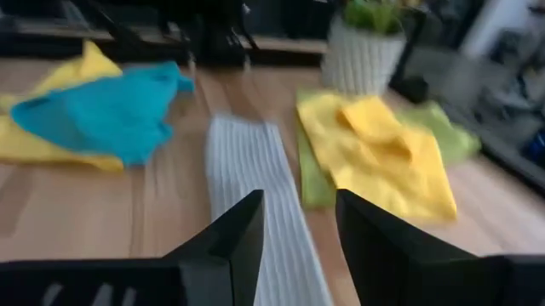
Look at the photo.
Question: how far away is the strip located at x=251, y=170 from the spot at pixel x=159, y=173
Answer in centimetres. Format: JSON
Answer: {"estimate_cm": 9.9}

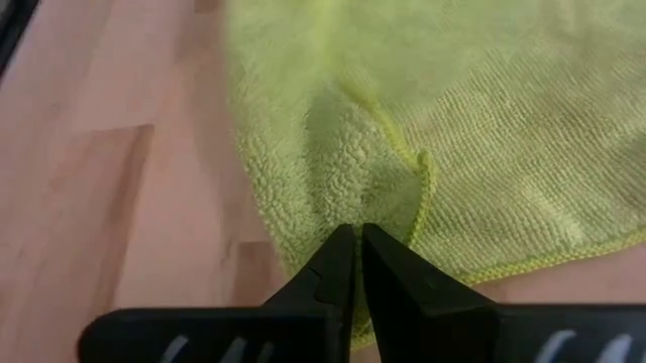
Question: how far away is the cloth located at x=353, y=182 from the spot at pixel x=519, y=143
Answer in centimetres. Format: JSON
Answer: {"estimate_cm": 6.1}

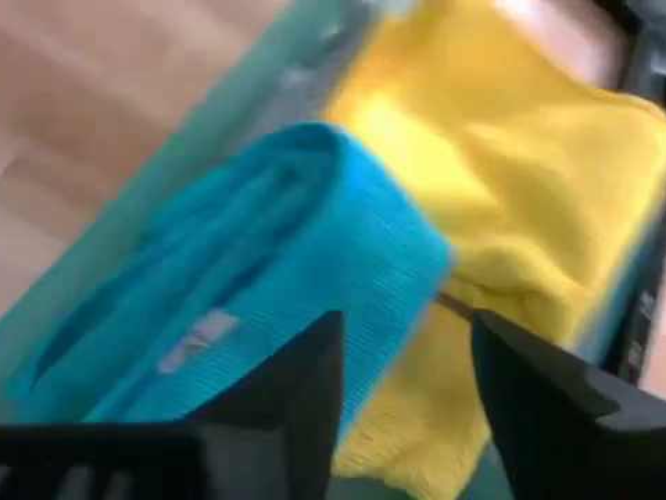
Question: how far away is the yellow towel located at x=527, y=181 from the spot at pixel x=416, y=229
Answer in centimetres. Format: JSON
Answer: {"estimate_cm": 8.1}

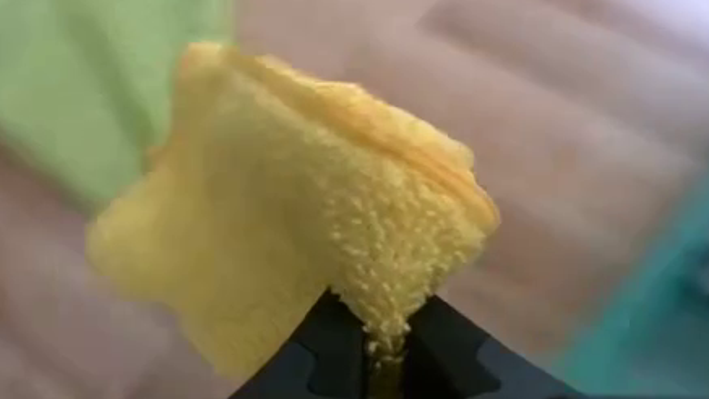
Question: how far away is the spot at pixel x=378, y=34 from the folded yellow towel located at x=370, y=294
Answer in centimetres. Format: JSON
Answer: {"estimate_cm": 21.1}

